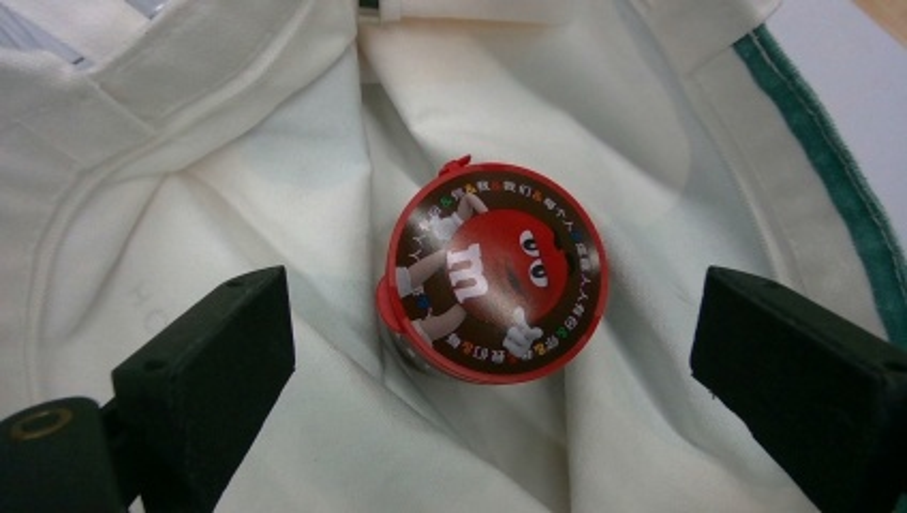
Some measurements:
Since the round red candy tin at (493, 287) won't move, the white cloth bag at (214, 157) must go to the right in the image to meet it.
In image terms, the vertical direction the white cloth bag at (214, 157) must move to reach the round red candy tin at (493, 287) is down.
